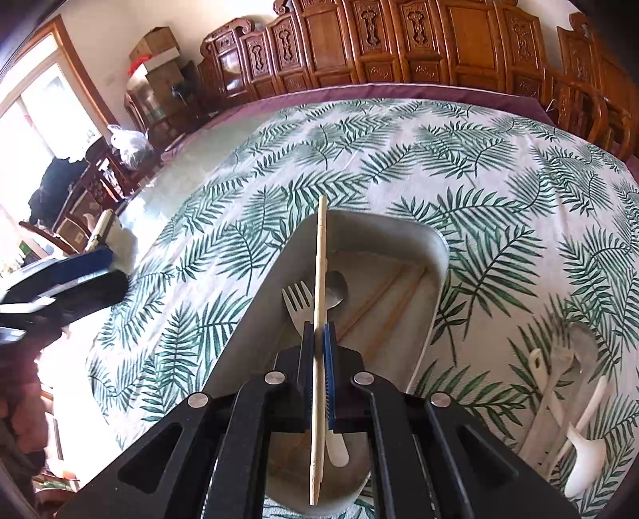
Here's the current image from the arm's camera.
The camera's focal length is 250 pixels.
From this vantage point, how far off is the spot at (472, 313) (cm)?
17.1 cm.
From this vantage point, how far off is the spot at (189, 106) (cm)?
125.6 cm.
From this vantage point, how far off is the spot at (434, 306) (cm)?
18.4 cm.
